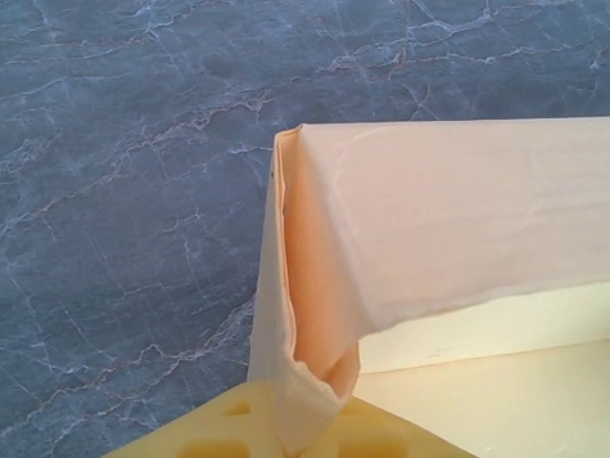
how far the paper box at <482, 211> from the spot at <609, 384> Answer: Approx. 12.8 centimeters
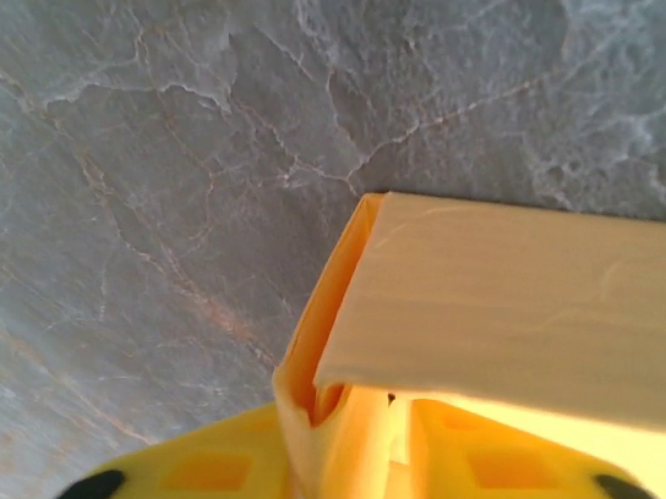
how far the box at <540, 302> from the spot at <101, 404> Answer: Approx. 18.4 centimeters
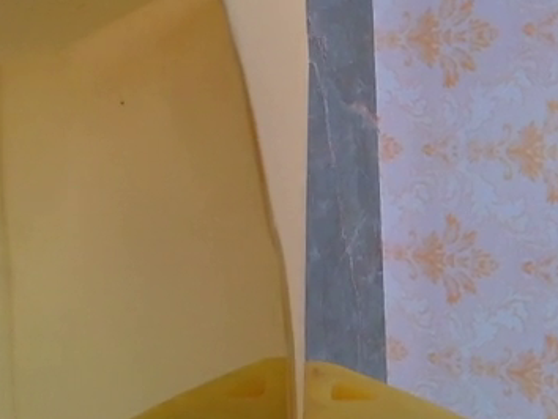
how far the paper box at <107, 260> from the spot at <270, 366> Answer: Approx. 7.2 centimeters
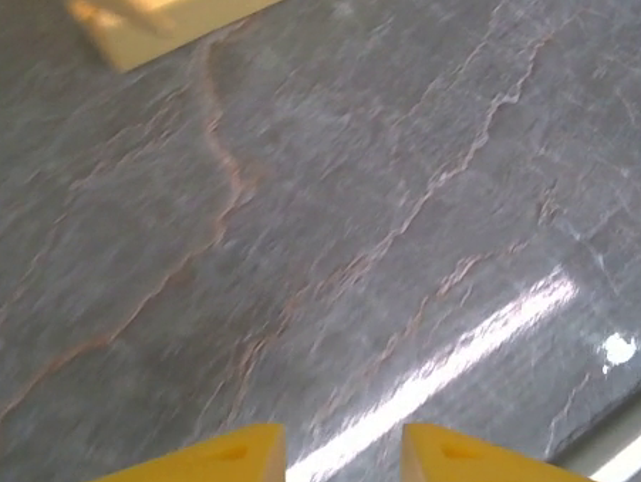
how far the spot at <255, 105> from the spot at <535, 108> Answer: Approx. 9.2 centimeters
